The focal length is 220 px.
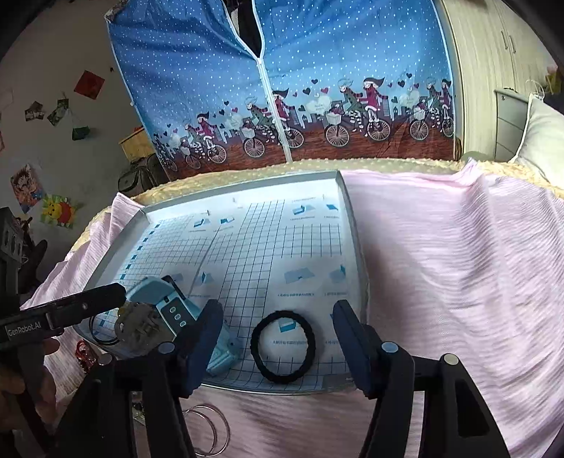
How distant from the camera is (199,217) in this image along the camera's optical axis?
0.321 metres

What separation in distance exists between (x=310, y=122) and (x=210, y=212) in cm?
66.2

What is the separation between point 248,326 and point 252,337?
0.012 meters

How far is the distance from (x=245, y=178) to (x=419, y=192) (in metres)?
0.305

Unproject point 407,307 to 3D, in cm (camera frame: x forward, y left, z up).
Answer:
(14.1, -9.5, -5.7)

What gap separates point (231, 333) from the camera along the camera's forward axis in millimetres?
163

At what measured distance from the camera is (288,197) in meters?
0.299

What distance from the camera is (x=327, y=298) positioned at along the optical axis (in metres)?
0.175

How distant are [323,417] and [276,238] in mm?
181

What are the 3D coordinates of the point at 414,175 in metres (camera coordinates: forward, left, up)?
(0.267, -0.184, 0.078)

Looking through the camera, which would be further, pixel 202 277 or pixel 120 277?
pixel 120 277

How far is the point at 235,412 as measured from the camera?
115 millimetres

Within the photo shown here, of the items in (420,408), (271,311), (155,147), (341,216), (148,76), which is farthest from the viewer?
(155,147)

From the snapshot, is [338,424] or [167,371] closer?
[167,371]

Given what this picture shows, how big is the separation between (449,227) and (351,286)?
0.411ft

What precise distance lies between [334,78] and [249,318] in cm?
83.0

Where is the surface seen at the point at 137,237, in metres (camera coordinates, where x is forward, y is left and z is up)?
(0.332, 0.252, -0.010)

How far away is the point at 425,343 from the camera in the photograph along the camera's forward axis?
4.57 inches

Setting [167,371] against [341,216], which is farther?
[341,216]

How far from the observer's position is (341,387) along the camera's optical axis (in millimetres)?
101

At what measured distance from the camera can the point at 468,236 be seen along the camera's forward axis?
6.27 inches

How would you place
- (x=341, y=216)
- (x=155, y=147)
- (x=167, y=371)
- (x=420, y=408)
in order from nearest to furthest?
(x=167, y=371) → (x=420, y=408) → (x=341, y=216) → (x=155, y=147)

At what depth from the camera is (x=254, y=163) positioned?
0.996m
